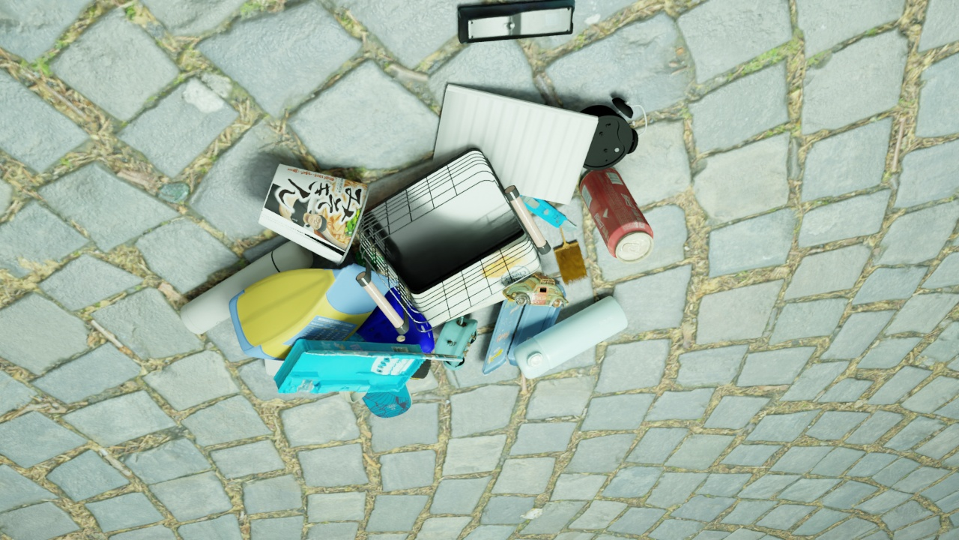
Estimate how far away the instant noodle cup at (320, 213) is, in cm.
95.1
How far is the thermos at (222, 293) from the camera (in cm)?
105.1
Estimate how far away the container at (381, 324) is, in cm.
113.9
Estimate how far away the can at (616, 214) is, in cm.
100.7
